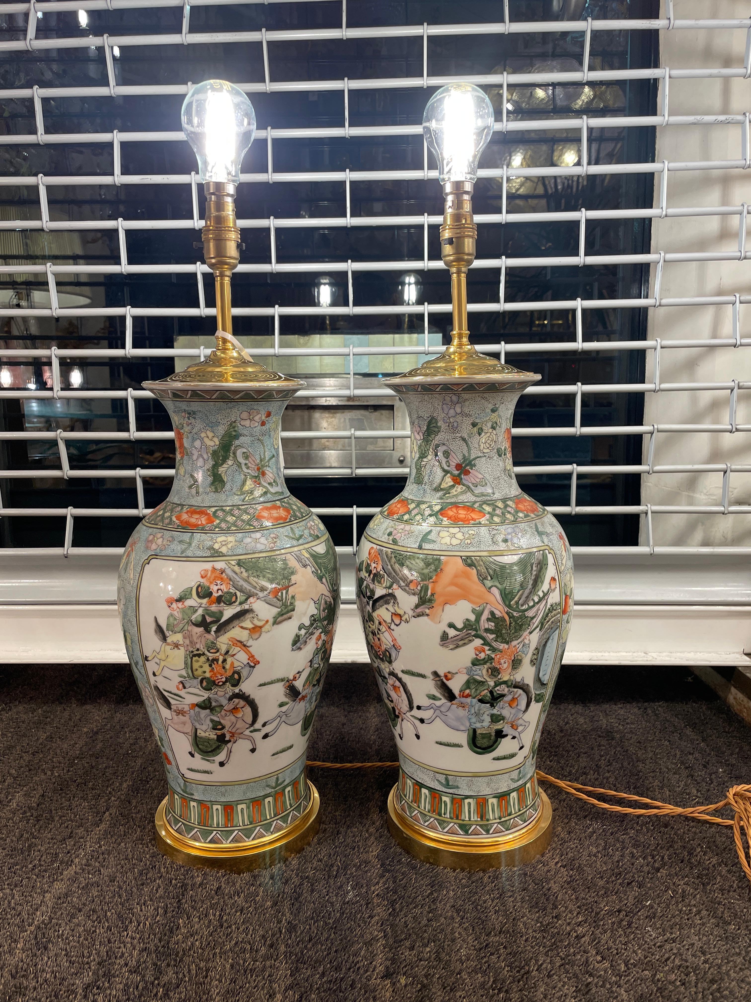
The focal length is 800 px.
width across the porcelain table lamp at <226, 573> - 18.2 centimeters
length (the brass lamp cap at <227, 369>) - 13.1 centimeters
the white porcelain vase body at <466, 613> z-depth - 63.6 centimeters
distance from camera to the brass lamp cap at <227, 369> - 65.9 centimeters
